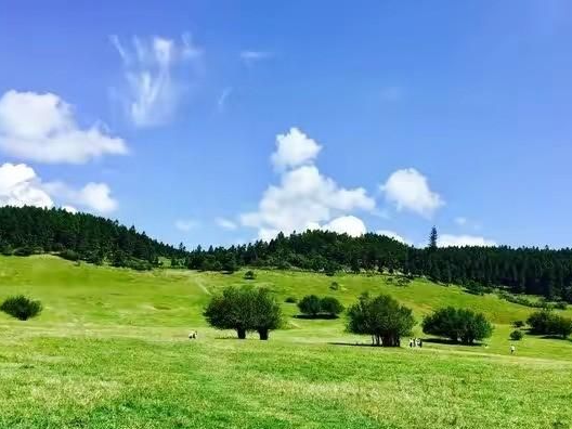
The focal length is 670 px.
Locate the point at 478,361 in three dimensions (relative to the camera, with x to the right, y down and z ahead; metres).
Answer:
(20.98, 16.03, 72.54)

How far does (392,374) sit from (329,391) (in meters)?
14.4

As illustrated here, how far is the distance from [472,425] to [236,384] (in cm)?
1549

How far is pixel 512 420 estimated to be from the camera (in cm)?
3037

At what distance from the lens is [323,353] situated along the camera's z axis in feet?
229

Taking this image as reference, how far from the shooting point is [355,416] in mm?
29252

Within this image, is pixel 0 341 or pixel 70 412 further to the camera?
pixel 0 341

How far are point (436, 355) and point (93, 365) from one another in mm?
46433

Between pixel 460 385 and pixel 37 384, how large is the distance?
2698 cm

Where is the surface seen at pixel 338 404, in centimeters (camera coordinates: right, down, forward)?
(257, 929, 3271)

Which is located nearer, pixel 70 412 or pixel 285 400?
pixel 70 412

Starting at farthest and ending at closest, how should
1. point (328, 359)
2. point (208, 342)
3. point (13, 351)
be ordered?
point (208, 342)
point (328, 359)
point (13, 351)

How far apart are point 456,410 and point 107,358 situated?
91.1 feet

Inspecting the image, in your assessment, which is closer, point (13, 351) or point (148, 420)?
point (148, 420)

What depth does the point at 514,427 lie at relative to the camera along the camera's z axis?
93.6 ft

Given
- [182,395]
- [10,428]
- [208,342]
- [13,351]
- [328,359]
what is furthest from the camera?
[208,342]

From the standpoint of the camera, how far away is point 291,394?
3535 centimetres

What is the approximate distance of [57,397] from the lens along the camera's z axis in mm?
29305

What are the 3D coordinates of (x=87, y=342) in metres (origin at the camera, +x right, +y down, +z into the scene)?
(-18.52, 11.99, 63.32)

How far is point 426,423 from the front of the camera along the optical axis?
28.2 m

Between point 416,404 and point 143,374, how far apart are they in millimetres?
16465

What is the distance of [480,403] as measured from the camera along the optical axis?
1416 inches

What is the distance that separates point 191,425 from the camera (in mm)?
24904
